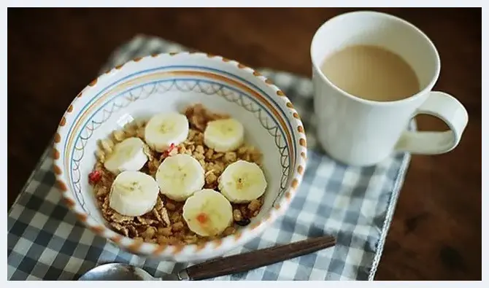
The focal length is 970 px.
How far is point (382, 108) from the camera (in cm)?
61.5
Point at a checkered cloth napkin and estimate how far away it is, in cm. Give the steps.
Position in the image: (305, 216)
Opposite edges: (7, 222), (395, 199)
Size in the image = sqrt((395 - 7)^2 + (222 - 199)^2) = 389 px
Real size ≈ 25.7 cm
Distance = focal length * real size / size in the image = 970 * 25.7 / 389 = 64.1 cm
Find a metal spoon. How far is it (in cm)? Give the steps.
Position in the image: (214, 265)
Opposite edges: (82, 280), (334, 243)
Size in the image = sqrt((334 - 82)^2 + (280 - 243)^2) = 255 px
Real size ≈ 16.0 cm
Distance = focal length * real size / size in the image = 970 * 16.0 / 255 = 60.9 cm
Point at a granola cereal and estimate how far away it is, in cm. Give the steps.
Position in the image: (166, 208)
Opposite edges: (99, 203), (260, 158)
Size in the image = sqrt((260 - 99)^2 + (203 - 158)^2) = 167 px
Real size ≈ 10.6 cm
Distance = focal length * real size / size in the image = 970 * 10.6 / 167 = 61.6 cm
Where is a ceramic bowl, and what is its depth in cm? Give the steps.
Position in the image: (168, 96)
Opposite edges: (56, 138), (303, 133)
Size in the image = sqrt((303 - 56)^2 + (138 - 133)^2) = 247 px
Real size ≈ 16.3 cm
Distance = focal length * real size / size in the image = 970 * 16.3 / 247 = 64.0 cm
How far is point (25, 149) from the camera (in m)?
0.71
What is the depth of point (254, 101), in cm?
64.7
